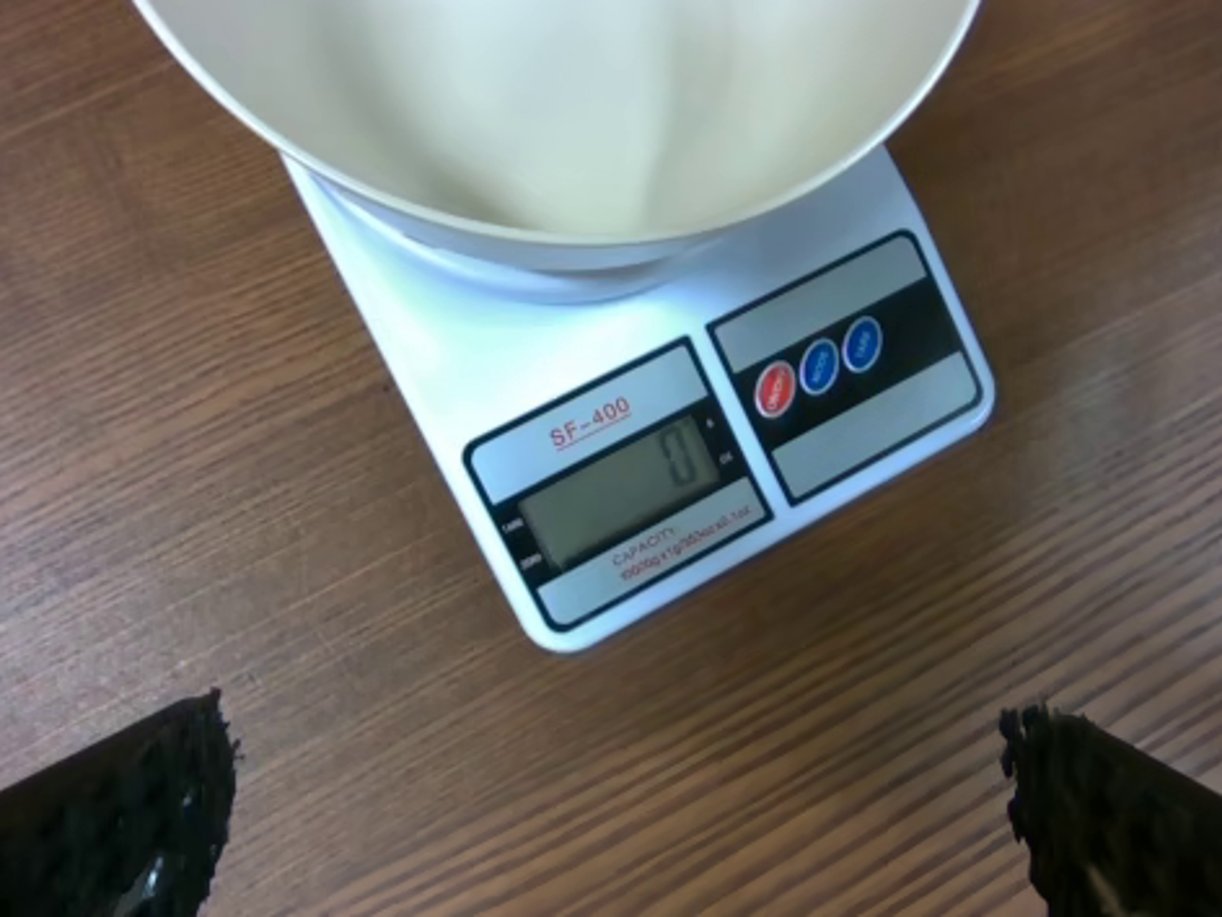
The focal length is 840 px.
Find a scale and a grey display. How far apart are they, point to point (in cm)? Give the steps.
Scale: pixel (658, 423), depth: about 22.5 cm
Grey display: pixel (591, 506), depth: about 22.2 cm
Difference across the image: about 2.8 cm
Depth difference = 22.5 - 22.2 = 0.3 cm
Straight-line distance = sqrt(difference across the image^2 + depth difference^2) = sqrt(2.8^2 + 0.3^2) = 2.8 cm
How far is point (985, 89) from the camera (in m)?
0.272
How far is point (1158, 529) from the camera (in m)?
0.268
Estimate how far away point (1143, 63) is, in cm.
28.2
